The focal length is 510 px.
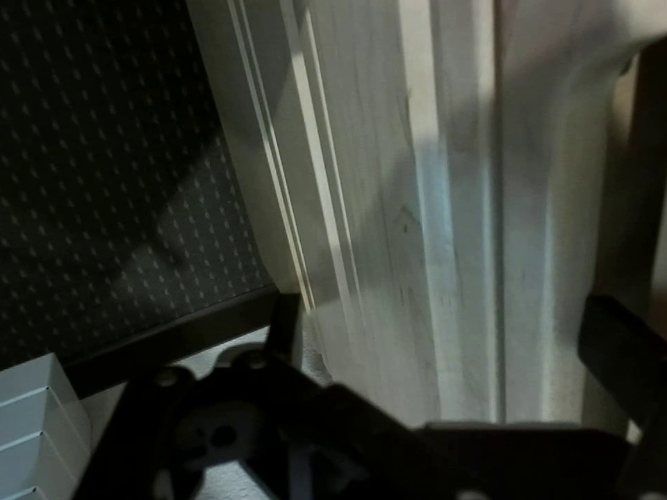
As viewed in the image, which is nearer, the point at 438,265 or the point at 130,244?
the point at 438,265

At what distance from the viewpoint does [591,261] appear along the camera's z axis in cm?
14.6

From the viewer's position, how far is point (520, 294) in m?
0.163

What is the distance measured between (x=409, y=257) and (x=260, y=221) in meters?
0.451

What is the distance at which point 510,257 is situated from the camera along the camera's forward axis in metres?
0.162

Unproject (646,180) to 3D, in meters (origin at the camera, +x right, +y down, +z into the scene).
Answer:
(0.085, -0.019, 0.135)

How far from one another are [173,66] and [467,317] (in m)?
0.669

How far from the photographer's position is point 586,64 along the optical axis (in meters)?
0.112

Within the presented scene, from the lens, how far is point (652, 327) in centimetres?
14.1

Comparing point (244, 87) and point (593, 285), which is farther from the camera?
point (244, 87)

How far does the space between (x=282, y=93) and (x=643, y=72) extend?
0.264 metres

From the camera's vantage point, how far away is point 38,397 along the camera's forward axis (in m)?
0.583

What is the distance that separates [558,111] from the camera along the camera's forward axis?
12.3 cm

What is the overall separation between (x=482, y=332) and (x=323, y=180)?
170 mm

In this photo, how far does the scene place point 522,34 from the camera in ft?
0.411

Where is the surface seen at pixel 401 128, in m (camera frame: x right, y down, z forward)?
(0.027, -0.048, 0.203)

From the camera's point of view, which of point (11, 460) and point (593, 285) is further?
point (11, 460)

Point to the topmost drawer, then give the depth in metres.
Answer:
[546,209], 0.138 metres
